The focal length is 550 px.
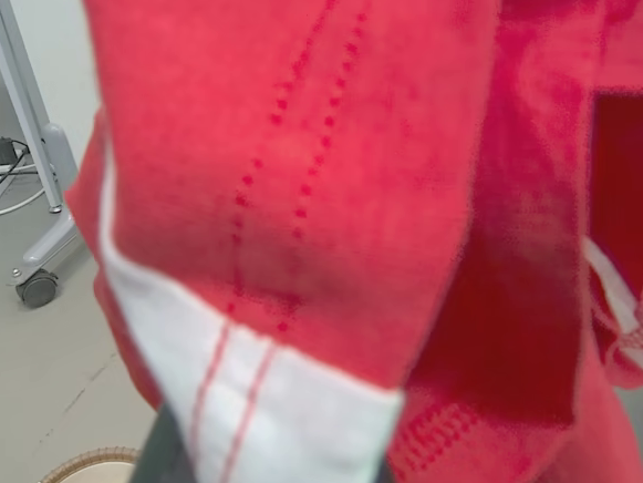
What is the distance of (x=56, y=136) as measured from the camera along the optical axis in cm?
87.3

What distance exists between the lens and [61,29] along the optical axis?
2.473 ft

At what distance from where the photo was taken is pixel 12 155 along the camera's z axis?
1.28 metres

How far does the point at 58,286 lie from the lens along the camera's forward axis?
89.6 cm

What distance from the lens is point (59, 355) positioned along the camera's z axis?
76.7cm

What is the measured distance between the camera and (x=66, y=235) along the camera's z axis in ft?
2.96

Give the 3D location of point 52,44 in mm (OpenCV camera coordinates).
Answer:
(-407, -298, 774)

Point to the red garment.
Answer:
[339, 92]

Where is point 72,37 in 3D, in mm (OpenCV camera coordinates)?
(-369, -303, 761)

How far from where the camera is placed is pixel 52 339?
0.79 metres

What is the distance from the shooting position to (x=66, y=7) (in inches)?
28.95
